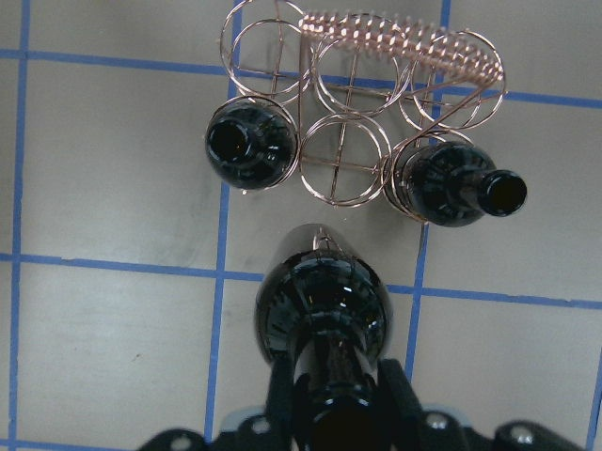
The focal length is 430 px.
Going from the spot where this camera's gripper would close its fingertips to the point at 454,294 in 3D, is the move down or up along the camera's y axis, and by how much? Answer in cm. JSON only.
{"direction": "down", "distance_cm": 2.7}

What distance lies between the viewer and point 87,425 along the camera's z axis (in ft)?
1.765

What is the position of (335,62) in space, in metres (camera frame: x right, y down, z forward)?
(0.033, -0.183, 0.497)

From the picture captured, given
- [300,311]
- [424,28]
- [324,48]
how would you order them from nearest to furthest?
1. [424,28]
2. [300,311]
3. [324,48]

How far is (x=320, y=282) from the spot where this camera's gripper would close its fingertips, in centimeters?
6.3

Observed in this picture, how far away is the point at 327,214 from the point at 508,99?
248 millimetres

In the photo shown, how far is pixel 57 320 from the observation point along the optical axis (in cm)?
52.5

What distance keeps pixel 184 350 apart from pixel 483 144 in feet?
1.422

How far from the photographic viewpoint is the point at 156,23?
493mm

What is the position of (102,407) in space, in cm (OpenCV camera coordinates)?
(-25.2, 22.9, 53.6)

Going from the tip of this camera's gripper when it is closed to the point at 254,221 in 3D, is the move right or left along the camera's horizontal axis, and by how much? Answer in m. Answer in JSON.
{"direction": "left", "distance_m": 0.072}

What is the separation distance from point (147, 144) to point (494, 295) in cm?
44.9

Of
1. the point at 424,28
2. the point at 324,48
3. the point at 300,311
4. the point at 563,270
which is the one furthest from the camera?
the point at 563,270

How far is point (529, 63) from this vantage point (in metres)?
0.497

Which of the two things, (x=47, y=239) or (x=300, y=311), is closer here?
(x=300, y=311)

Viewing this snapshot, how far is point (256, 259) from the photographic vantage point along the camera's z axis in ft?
1.702

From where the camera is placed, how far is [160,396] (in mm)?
535

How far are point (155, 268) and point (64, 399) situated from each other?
204 millimetres

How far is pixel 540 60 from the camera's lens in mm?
497

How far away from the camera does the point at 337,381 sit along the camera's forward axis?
0.136m

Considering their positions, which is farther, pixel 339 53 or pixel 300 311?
pixel 339 53

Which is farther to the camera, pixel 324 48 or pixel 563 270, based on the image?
pixel 563 270

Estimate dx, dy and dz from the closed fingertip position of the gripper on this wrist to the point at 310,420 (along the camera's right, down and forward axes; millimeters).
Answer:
(-10, -2, -33)

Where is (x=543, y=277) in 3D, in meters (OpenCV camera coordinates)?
(0.284, 0.066, 0.521)

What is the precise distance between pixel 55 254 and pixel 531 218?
0.569m

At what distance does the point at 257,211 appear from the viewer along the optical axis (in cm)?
51.4

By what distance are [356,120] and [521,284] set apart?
27.9 centimetres
